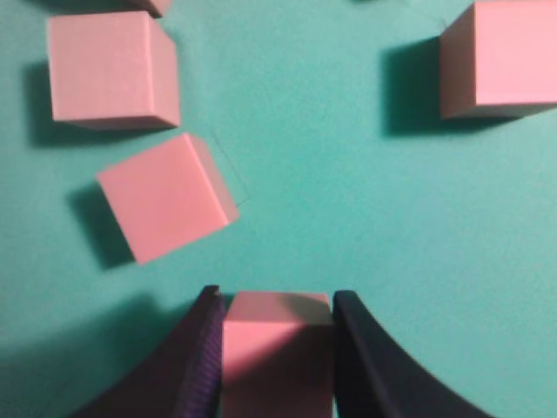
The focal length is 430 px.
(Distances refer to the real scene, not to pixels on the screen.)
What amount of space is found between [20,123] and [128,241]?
6.9cm

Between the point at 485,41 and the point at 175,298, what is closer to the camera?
the point at 485,41

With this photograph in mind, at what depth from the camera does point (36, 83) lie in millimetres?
155

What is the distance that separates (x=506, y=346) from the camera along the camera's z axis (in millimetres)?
158

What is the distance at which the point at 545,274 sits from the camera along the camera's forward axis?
157 mm

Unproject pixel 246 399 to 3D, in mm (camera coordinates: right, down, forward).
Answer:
(-9, 53, 110)

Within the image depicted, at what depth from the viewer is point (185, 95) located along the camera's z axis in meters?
0.155

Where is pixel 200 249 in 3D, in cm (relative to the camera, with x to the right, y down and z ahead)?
(-2.9, 2.1, 15.6)

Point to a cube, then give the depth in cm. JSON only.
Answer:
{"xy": [277, 349], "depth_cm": 10.9}

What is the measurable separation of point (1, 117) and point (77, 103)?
5.1cm

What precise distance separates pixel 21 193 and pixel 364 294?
12.9 centimetres

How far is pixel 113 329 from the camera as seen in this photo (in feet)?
0.515

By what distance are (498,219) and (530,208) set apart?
1.2 centimetres

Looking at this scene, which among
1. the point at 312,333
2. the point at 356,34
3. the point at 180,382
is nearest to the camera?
the point at 180,382

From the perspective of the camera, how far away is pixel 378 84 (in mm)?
153

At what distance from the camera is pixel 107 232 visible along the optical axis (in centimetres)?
15.6

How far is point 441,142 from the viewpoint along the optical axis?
0.153 m

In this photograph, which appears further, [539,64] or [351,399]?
[539,64]
